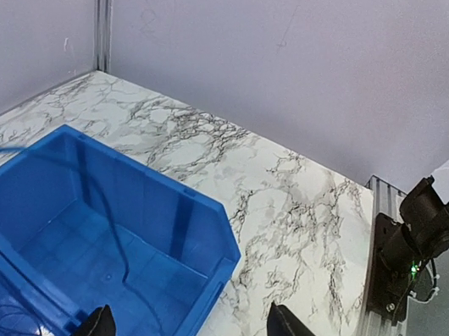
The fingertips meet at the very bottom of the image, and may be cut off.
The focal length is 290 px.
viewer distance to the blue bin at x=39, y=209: 12.1 in
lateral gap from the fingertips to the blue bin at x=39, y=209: left: 7.0 in
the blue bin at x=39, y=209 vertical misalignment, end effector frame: down: 3.1 in
